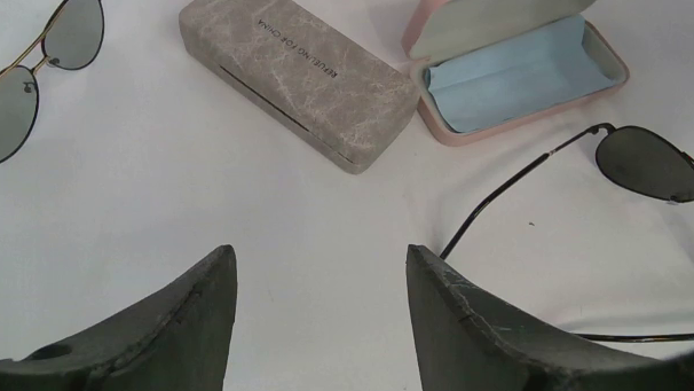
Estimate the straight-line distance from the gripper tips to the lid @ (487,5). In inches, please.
9in
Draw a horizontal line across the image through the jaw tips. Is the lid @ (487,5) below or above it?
above
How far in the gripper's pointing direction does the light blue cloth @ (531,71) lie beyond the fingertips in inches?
9in
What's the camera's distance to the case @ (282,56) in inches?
12in
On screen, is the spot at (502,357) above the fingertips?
no
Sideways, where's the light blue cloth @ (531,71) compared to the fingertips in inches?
right by 6in
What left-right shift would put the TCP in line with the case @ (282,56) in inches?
left by 1in
